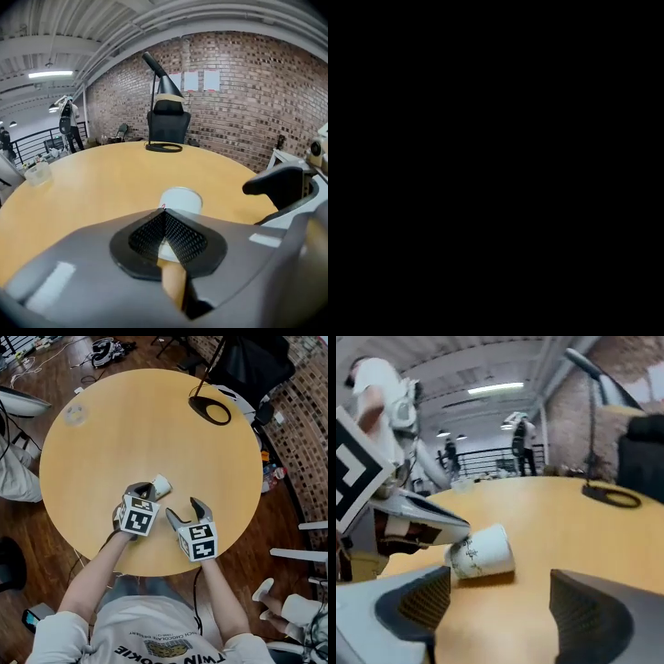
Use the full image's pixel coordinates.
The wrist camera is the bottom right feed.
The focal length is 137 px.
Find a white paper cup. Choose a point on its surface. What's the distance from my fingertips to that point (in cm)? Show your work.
Where the fingertips would meet: pixel (490, 565), depth ≈ 10.7 cm
White paper cup: pixel (482, 550), depth ≈ 16.9 cm
Ahead = object depth − fingertip depth = 16.9 − 10.7 = 6.2 cm
Right of the fingertips ≈ -1.5 cm
Down from the fingertips ≈ 1.1 cm
Distance = √(ahead² + right² + down²) = √(6.2² + (-1.5)² + 1.1²) = 6.5 cm
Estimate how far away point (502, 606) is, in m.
0.15
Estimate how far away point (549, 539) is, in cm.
26.6
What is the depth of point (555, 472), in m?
4.03
